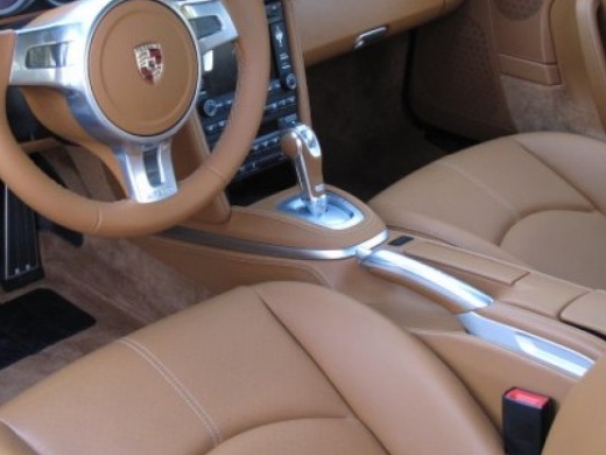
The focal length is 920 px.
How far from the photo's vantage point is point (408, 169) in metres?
3.21

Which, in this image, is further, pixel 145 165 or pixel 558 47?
pixel 558 47

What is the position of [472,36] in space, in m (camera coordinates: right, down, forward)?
(0.54, -0.61, 2.99)

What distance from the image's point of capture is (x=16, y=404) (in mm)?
1392

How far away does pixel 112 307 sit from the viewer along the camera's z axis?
8.01 feet

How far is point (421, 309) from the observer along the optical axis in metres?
1.76

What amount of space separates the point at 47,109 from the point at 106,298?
3.42 feet

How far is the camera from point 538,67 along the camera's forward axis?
2.81 meters

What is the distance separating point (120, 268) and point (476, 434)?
1249 mm

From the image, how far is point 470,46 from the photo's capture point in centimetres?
300

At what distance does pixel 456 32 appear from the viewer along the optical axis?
3.03m

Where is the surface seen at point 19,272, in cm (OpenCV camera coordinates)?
(-76, 12, 246)

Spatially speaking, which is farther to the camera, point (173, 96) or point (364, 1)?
point (364, 1)

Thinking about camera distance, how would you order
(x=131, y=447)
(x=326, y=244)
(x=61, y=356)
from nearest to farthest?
(x=131, y=447), (x=326, y=244), (x=61, y=356)

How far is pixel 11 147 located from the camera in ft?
4.43

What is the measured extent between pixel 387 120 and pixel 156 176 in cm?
180

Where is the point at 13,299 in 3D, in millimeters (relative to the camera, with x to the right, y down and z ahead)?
(-773, 192, 2438)

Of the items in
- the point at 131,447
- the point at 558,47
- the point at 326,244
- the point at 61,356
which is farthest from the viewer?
the point at 558,47

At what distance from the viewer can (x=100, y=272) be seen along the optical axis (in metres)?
2.46

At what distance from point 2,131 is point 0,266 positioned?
119cm

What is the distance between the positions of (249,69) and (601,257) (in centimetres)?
94

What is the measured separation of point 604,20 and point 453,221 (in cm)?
92

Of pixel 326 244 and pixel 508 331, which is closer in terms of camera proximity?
pixel 508 331
